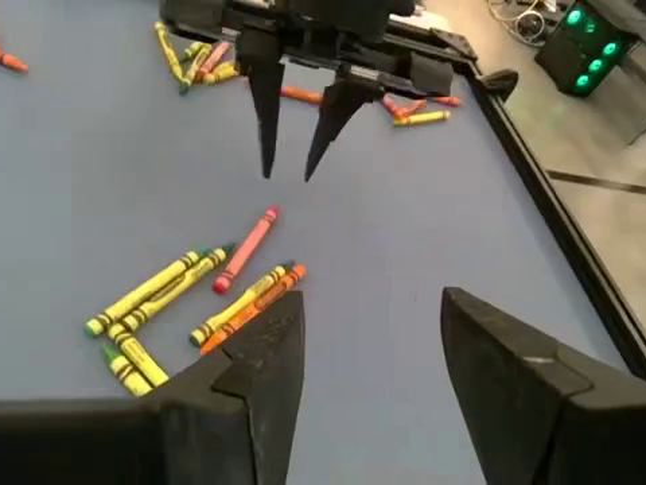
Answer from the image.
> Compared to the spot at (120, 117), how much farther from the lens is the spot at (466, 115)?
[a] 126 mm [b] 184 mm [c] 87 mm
b
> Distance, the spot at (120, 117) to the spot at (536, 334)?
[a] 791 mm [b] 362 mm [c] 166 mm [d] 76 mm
b
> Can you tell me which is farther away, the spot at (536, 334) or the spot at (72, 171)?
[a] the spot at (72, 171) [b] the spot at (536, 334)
a
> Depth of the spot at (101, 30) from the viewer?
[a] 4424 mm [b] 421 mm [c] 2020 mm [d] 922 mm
b
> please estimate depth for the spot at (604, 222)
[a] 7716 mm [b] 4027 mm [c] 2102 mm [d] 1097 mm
c
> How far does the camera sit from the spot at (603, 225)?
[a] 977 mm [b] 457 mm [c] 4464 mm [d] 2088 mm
d
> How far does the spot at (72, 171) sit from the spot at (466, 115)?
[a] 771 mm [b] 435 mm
b
